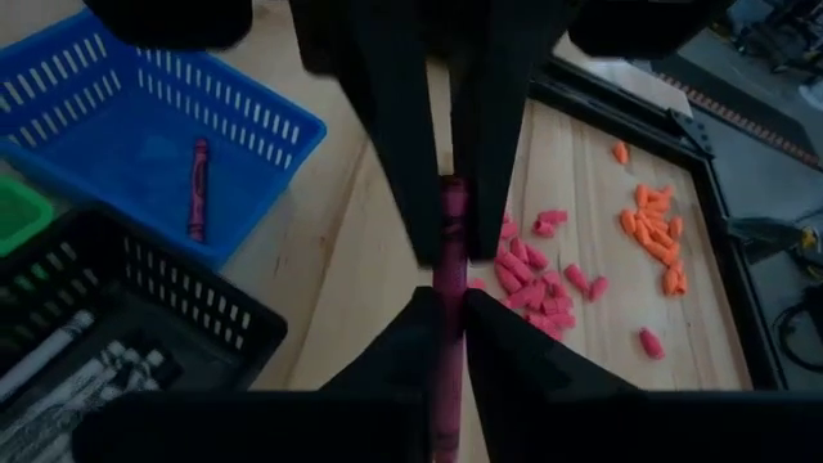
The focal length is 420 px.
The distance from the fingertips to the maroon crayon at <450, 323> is 8 mm.
